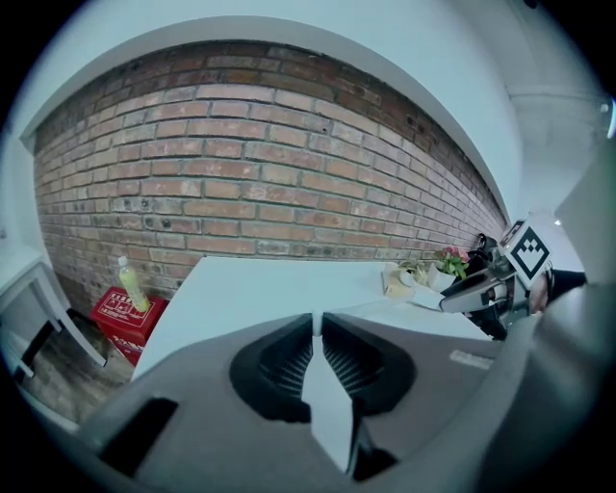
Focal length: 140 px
Operator: Say the depth of the spot at x=318, y=219.
A: 1.051 m
B: 0.480 m
C: 0.220 m
Robot: B
Operator: Range to the spot at x=439, y=225?
A: 0.676 m
B: 0.325 m
Robot: A
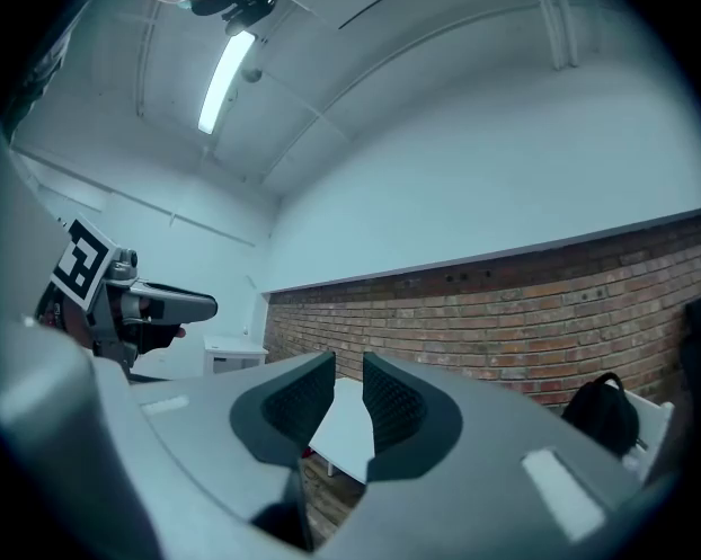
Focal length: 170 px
Operator: Say the depth of the spot at x=381, y=176.
A: 2.436 m
B: 0.536 m
C: 5.195 m
D: 1.143 m
Robot: D
Operator: Range to the spot at x=232, y=304?
A: 2.058 m
B: 0.526 m
C: 4.073 m
D: 1.040 m
Robot: A
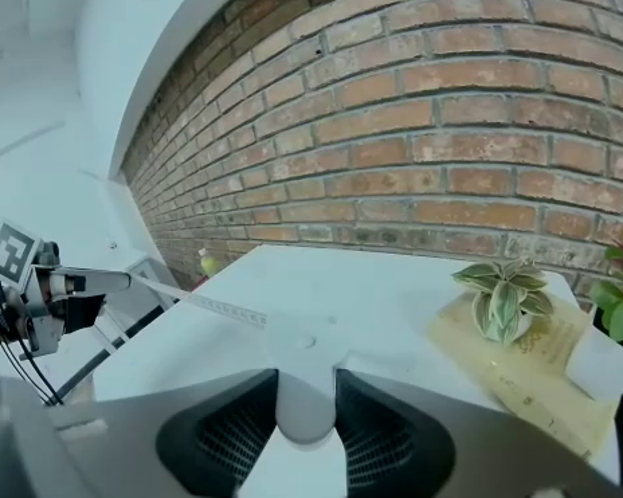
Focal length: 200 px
Operator: Say the depth of the spot at x=254, y=181.
A: 0.579 m
B: 0.977 m
Robot: A
Operator: Range to the spot at x=475, y=399?
A: 0.140 m
B: 0.068 m
Robot: A
